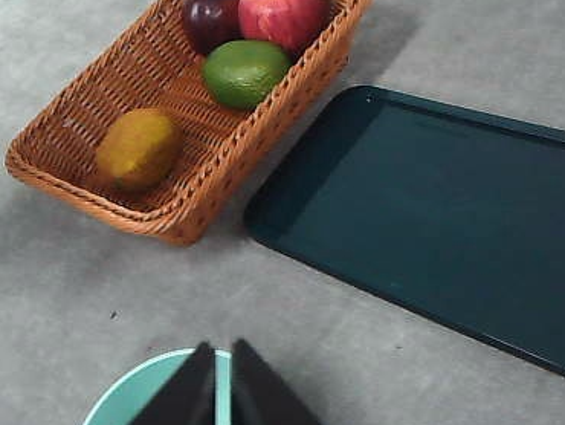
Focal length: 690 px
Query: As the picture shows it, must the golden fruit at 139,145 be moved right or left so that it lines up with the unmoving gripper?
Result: Right
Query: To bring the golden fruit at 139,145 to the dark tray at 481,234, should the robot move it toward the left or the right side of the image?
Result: Right
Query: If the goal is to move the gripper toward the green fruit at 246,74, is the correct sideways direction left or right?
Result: Right
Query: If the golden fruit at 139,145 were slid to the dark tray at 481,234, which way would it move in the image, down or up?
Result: Down
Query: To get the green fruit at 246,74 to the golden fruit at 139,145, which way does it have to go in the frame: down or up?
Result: Down
